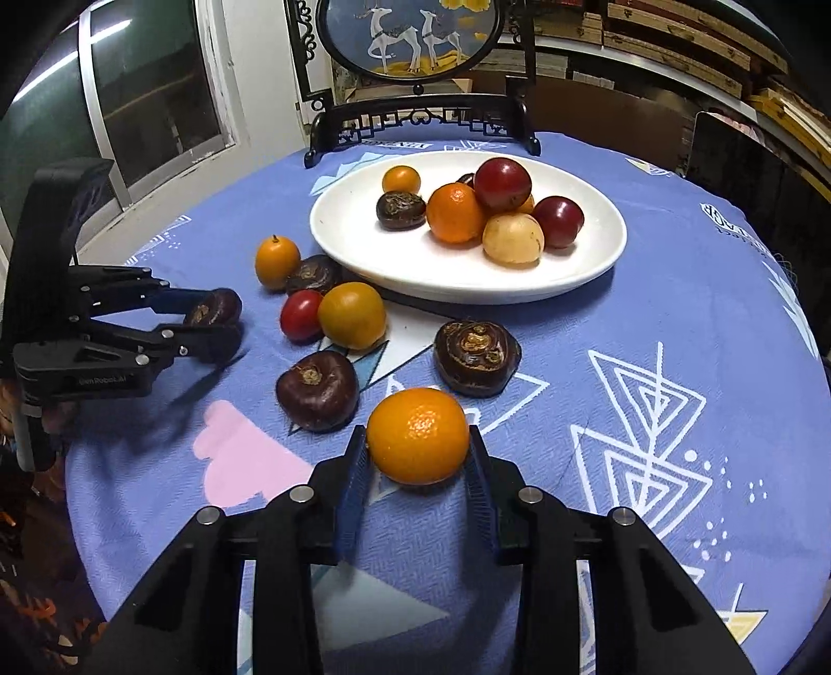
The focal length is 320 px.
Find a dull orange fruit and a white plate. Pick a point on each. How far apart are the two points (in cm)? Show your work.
Dull orange fruit: pixel (416, 430), depth ~ 10.1 cm
White plate: pixel (411, 263), depth ~ 21.7 cm
Gap in the image plane ~ 8.7 cm
Depth gap = 21.7 - 10.1 = 11.6 cm
Total distance = sqrt(gap in the image plane**2 + depth gap**2) = sqrt(8.7**2 + 11.6**2) = 14.5 cm
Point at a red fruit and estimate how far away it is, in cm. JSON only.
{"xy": [500, 181], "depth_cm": 17.6}
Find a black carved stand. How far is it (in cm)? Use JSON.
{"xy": [500, 116], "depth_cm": 43.2}
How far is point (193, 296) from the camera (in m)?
0.177
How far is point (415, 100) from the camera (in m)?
0.418
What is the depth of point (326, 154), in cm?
48.6
